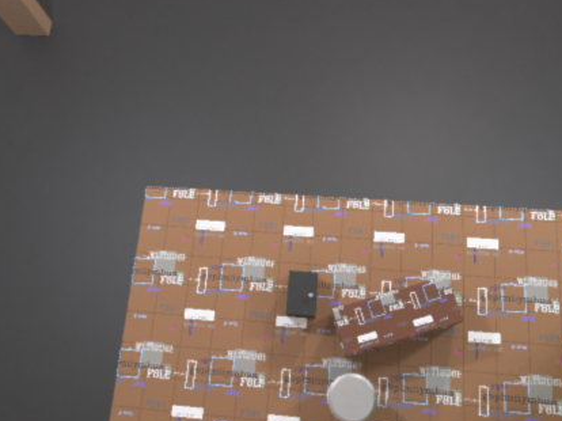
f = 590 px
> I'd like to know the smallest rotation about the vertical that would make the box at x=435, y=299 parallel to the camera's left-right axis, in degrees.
16
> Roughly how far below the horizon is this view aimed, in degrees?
73
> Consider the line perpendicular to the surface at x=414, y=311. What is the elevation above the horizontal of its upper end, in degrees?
90
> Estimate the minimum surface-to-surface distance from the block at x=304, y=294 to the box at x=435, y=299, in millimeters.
25
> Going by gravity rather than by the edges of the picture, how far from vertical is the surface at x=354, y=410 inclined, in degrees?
90
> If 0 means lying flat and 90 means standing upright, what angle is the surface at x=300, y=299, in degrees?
0
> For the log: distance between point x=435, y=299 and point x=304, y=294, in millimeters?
200
